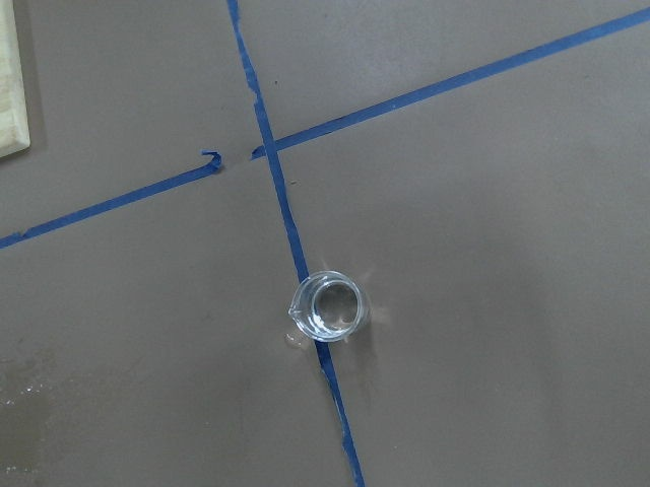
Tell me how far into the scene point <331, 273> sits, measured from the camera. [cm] around 38.8 centimeters
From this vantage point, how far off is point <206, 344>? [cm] around 40.7 centimeters
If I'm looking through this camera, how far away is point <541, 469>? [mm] around 343 millimeters
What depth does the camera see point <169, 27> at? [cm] around 45.6 centimeters
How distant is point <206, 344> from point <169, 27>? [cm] around 30.5 centimeters
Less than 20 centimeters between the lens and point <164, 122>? no
